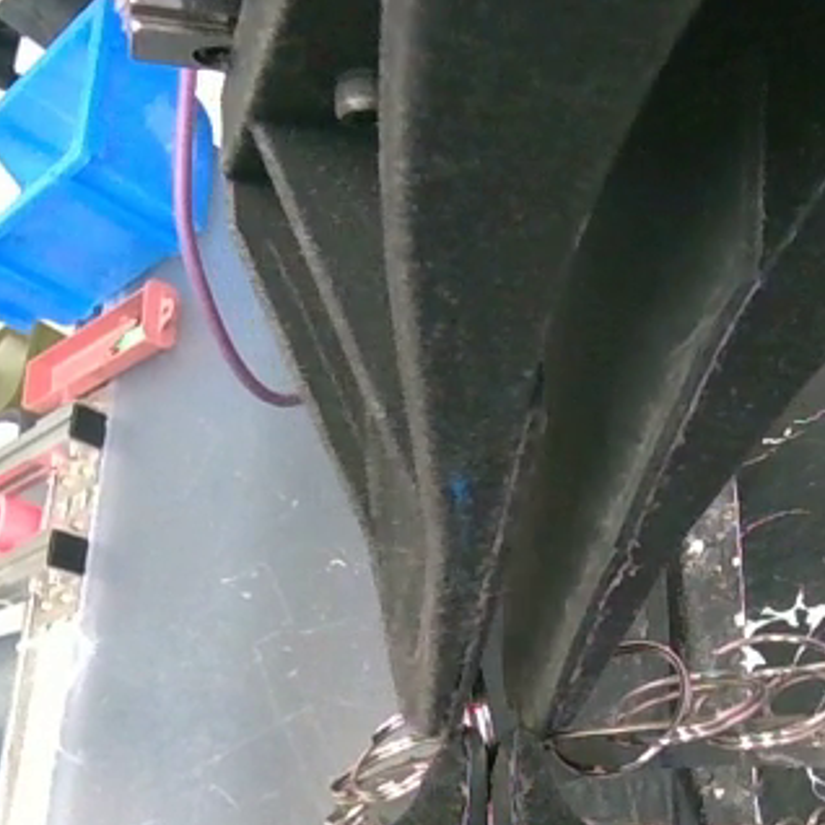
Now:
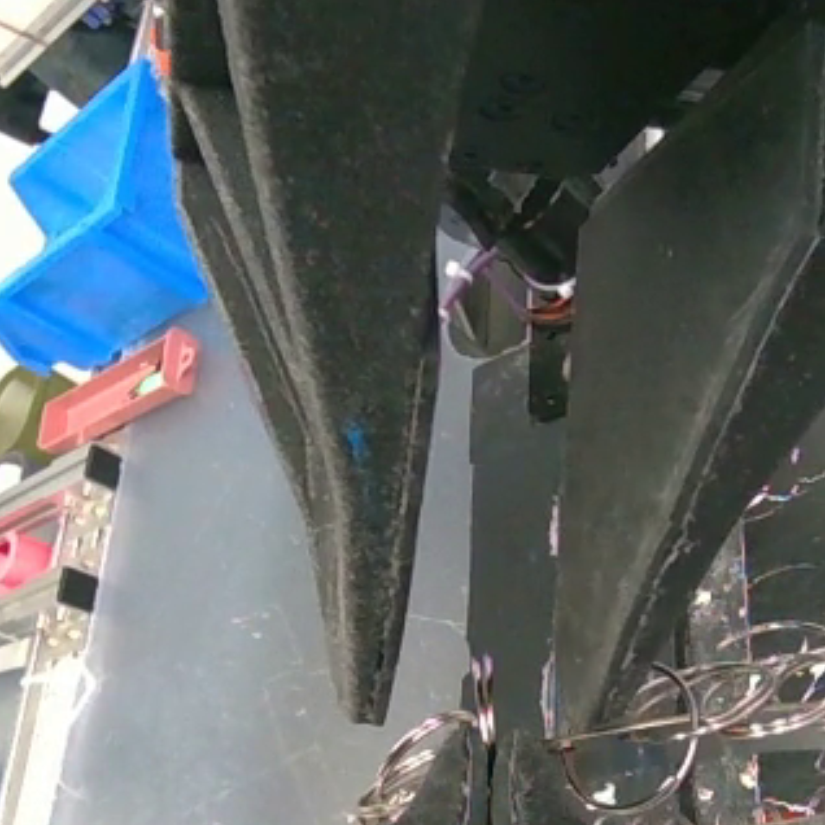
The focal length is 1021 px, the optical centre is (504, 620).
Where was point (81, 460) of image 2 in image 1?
[66, 419]
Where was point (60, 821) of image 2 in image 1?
[61, 786]
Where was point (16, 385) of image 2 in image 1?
[10, 341]
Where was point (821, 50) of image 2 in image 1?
moved
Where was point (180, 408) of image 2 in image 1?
[162, 362]
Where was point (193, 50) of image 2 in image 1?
moved
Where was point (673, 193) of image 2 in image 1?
moved
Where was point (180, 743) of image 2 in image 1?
[174, 706]
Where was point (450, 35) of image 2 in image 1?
moved
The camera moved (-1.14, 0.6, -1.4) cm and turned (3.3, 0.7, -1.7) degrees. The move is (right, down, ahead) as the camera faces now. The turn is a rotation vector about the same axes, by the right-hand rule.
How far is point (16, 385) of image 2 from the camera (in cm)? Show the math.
Match in image 1: (10, 341)
Lens distortion: small
Corrected for the turn = (10, 341) rotated by (-3.3, -0.7, 1.7) degrees = (9, 387)
Disparity in x = 9 - 16 = -7 px, too small to triangulate
Depth by eye ≈ 235.3 cm
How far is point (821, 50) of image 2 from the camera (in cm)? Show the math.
Match in image 1: it moved, so can't triangulate
Depth by eye ≈ 8.8 cm
